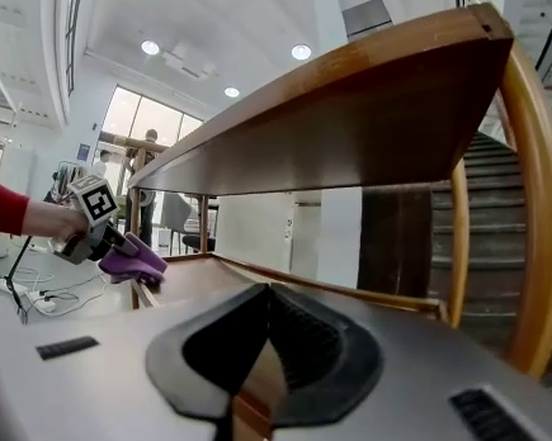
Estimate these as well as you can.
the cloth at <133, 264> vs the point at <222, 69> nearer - The cloth at <133, 264>
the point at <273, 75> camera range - 4.1m
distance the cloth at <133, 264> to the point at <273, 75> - 5.4m
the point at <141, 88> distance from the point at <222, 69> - 2.2m
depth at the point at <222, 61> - 3.6m
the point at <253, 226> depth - 0.7m
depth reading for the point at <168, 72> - 3.5m
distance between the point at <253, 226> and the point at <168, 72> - 5.3m
